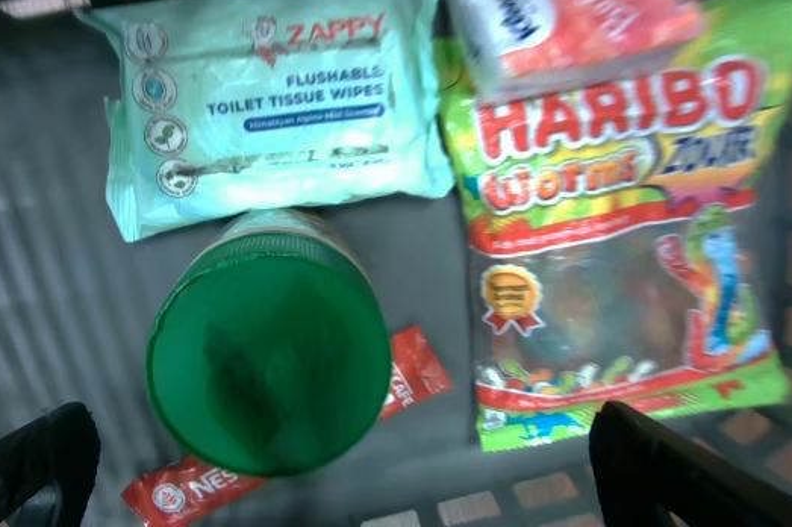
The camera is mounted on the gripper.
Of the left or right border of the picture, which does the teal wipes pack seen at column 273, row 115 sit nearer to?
Left.
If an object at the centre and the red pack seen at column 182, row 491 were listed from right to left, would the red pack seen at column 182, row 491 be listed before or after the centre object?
After.
